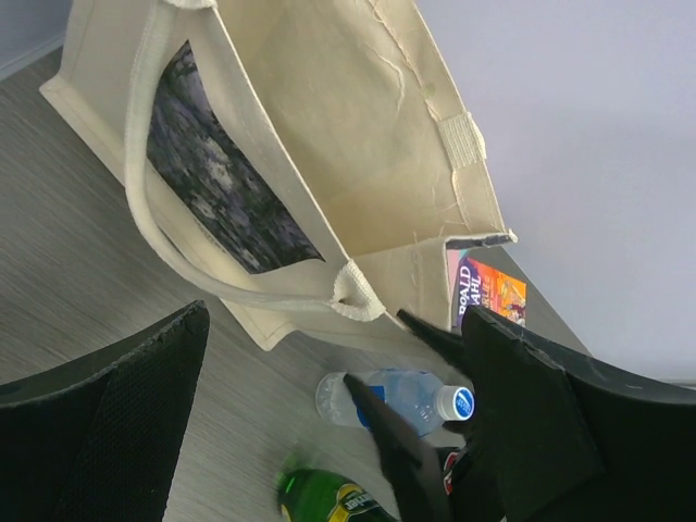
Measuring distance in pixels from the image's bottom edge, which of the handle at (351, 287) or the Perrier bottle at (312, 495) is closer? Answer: the Perrier bottle
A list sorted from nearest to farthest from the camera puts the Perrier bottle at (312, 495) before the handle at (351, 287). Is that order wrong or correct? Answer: wrong
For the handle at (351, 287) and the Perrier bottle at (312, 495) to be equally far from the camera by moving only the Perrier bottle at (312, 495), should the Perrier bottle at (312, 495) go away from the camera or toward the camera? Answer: toward the camera
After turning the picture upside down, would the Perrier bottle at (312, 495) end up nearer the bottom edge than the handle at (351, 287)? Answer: no
